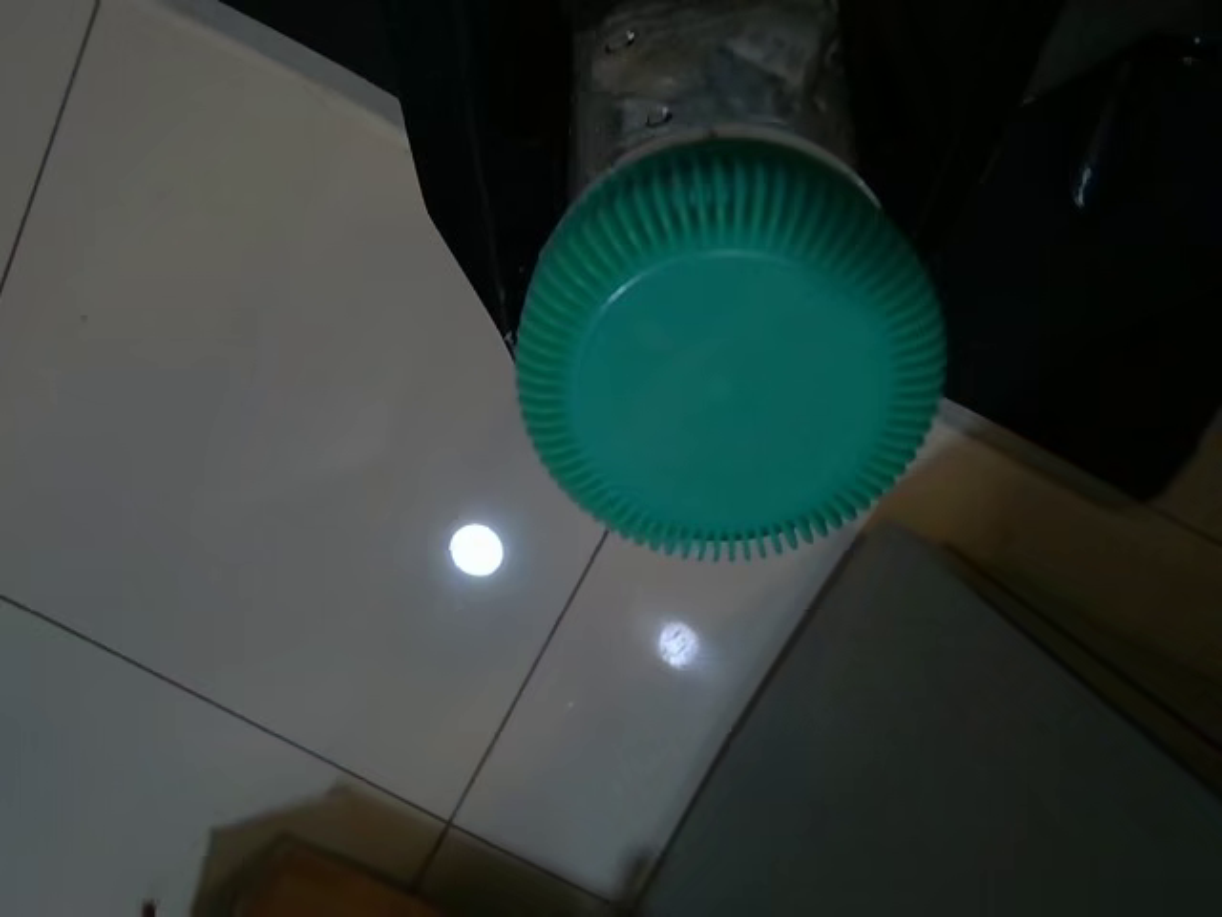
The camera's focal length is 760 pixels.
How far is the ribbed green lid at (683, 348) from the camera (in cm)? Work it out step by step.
Physical size ~ 3.6 cm
Edge pixels: (518, 348), (942, 348)
Size in pixels = 942 - 518 = 424 px
Depth = focal length * physical size / size in pixels = 760 * 3.6 / 424 = 6.5 cm
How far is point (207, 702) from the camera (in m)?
0.66
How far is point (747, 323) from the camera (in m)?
0.06
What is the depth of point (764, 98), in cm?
7.0
